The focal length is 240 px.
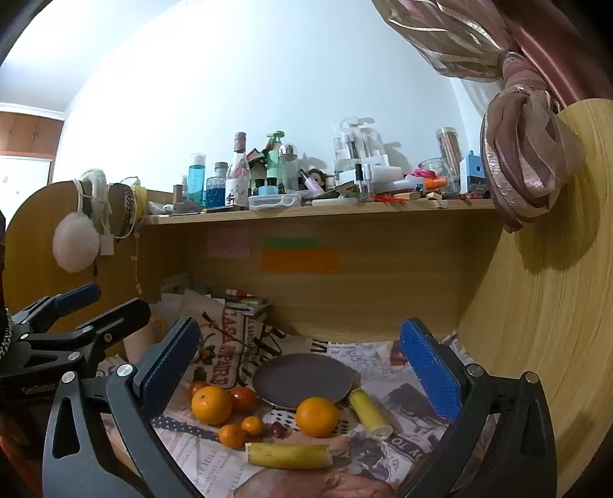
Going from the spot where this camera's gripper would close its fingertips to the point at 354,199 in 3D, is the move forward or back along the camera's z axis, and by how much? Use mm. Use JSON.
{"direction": "forward", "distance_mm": 214}

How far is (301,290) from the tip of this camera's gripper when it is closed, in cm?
47.8

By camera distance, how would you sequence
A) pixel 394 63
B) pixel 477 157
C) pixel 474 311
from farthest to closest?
pixel 394 63 → pixel 474 311 → pixel 477 157

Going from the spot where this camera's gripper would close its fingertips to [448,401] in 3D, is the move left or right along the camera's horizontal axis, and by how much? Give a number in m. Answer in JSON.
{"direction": "right", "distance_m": 0.049}

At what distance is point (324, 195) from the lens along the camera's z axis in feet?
1.260

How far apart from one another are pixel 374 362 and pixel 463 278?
297 millimetres

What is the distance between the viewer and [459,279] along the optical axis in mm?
484

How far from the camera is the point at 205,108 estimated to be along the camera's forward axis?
2.147 ft

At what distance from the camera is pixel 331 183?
0.501m

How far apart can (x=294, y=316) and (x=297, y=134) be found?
49.0 cm

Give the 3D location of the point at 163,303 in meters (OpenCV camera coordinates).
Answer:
(-0.372, 0.136, 0.559)

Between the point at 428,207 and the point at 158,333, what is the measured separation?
62.6 cm

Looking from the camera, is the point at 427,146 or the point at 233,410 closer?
the point at 233,410

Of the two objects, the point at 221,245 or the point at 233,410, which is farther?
the point at 221,245

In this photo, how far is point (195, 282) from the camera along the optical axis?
0.694 m

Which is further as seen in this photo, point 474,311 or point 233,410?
point 474,311

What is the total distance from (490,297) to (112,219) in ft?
2.591

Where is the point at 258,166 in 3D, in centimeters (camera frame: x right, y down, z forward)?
(-10.4, -21.6, 55.4)

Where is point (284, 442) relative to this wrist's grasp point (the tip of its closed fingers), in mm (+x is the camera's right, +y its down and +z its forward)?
(-23, 235, 132)

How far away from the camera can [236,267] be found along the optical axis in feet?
2.132

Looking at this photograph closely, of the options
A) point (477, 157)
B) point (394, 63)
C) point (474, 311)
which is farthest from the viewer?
point (394, 63)

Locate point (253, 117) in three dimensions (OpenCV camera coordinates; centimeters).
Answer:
(-13.7, -40.5, 61.1)

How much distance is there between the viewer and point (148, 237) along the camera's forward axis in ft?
1.730

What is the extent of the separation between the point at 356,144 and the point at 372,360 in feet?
1.670

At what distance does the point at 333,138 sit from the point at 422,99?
29.2 cm

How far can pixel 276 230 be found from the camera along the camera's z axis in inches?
23.92

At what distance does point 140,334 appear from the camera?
1.384ft
